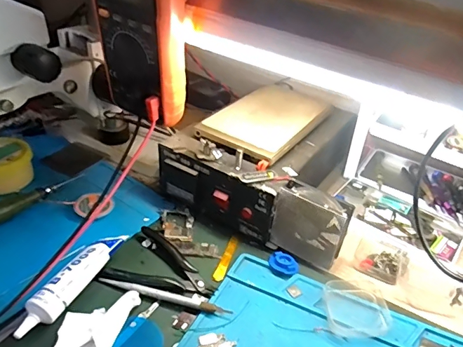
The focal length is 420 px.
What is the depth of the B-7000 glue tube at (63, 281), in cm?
41.8
